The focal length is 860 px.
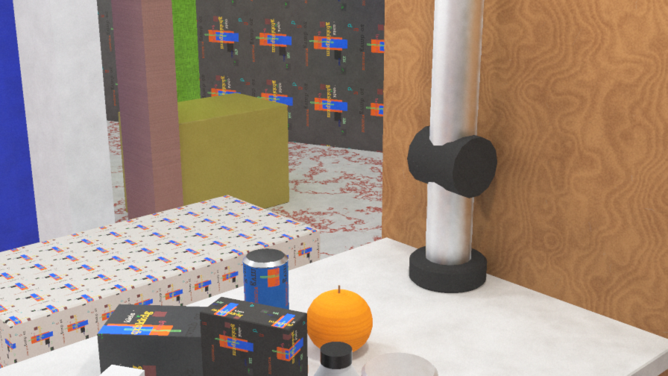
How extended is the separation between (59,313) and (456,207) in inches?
39.03

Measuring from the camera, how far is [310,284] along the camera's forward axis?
126.2 cm

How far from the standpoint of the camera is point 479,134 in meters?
1.255

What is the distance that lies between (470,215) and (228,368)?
1.817 ft

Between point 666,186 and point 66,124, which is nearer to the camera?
point 666,186

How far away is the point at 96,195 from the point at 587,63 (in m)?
1.735

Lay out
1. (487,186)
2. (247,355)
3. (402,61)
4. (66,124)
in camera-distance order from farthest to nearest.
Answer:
1. (66,124)
2. (402,61)
3. (487,186)
4. (247,355)

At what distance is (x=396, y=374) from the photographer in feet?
3.092

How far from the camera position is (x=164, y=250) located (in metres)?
2.140

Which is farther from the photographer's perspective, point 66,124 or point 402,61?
point 66,124

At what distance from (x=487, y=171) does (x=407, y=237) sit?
24.8 cm

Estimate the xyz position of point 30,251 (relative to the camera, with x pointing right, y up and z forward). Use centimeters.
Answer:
(-74.9, -15.8, 213.3)

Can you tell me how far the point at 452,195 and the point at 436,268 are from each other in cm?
10.9

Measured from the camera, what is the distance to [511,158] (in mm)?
1221

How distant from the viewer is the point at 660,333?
3.610 feet

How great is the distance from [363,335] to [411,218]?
15.52 inches

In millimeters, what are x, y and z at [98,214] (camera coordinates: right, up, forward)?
(-687, -77, 2518)

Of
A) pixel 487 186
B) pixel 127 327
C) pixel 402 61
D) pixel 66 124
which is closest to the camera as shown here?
pixel 127 327

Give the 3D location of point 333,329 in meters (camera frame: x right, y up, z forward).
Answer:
(0.000, -0.167, 1.019)

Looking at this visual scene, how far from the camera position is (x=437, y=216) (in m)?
1.226

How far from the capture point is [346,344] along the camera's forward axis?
0.815 m

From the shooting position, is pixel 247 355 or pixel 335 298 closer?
pixel 247 355

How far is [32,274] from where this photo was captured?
1993 millimetres
